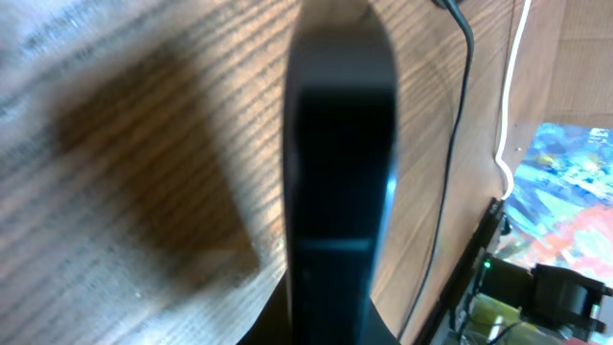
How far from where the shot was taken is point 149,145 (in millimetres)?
113

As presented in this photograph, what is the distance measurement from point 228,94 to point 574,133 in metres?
0.992

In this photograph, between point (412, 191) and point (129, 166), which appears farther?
point (412, 191)

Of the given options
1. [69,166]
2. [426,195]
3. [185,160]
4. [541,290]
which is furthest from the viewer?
[541,290]

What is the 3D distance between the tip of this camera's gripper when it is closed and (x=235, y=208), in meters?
0.065

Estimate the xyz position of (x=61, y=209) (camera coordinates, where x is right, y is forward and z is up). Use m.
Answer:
(-0.079, 0.099, -0.012)

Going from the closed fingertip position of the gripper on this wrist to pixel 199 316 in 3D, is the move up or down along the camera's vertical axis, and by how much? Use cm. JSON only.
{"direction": "down", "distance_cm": 3.5}

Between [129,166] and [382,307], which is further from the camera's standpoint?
[382,307]

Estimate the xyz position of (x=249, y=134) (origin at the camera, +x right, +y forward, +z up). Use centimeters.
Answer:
(-2.7, 14.5, 1.8)

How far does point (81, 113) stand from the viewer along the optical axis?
0.316ft

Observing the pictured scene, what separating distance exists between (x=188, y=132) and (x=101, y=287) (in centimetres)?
6.5

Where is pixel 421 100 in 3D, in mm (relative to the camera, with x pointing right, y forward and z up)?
(98, 266, 62)

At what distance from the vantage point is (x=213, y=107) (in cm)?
12.8

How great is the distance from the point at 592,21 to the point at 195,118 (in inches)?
35.41

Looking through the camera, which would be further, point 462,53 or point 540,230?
point 540,230

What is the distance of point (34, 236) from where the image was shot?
95 millimetres

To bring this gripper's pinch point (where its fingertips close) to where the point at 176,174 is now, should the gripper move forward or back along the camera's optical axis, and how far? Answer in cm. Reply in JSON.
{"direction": "forward", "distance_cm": 2.8}

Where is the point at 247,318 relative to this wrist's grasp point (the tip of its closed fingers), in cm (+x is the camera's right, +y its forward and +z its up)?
(-3.3, 7.8, -4.7)

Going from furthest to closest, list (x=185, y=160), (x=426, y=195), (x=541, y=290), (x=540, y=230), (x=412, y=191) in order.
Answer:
(x=540, y=230), (x=541, y=290), (x=426, y=195), (x=412, y=191), (x=185, y=160)

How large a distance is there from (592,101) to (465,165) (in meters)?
0.614

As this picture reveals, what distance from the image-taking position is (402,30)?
0.715ft

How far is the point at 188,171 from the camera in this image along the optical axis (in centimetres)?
12.6

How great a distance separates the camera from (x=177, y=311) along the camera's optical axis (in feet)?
0.455

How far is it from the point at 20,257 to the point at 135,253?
0.033m

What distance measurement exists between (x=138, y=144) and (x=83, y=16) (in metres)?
0.041

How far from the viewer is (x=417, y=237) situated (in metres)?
0.336

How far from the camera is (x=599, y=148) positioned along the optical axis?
0.786 meters
